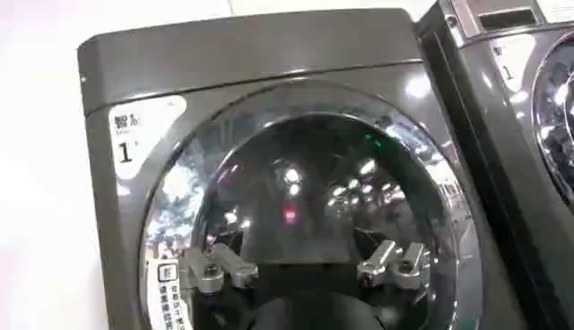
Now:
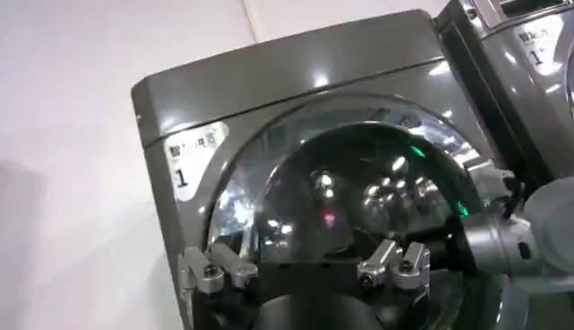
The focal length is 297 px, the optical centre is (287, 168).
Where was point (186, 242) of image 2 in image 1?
[123, 226]
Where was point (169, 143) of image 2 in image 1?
[114, 113]
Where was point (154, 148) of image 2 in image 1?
[97, 116]
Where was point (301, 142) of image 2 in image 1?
[266, 126]
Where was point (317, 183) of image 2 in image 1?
[279, 174]
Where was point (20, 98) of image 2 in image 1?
out of view
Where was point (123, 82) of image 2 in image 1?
hidden
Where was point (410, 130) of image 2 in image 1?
[382, 130]
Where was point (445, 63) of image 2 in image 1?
[422, 66]
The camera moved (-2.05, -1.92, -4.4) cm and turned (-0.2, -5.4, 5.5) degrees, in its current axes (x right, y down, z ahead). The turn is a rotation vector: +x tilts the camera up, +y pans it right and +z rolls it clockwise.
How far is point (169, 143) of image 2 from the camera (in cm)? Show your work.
Same point in image 1: (114, 113)
Lens distortion: small
Corrected for the turn = (114, 113) rotated by (0.2, 5.4, -5.5) degrees = (145, 129)
Disparity in x = 145 - 169 = -24 px
Pixels from centre = 145 - 287 = -142 px
Depth = (focal length * move right - pixels from centre * move ahead) / disparity = (297 * (-2.05) - (-142) * (-4.4)) / (-24) = (-608.85 - 624.8) / (-24) = -1233.65 / (-24) = 51.4 cm
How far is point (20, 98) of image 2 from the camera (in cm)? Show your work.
Same point in image 1: out of view, so can't triangulate
Depth by eye ≈ 109.4 cm
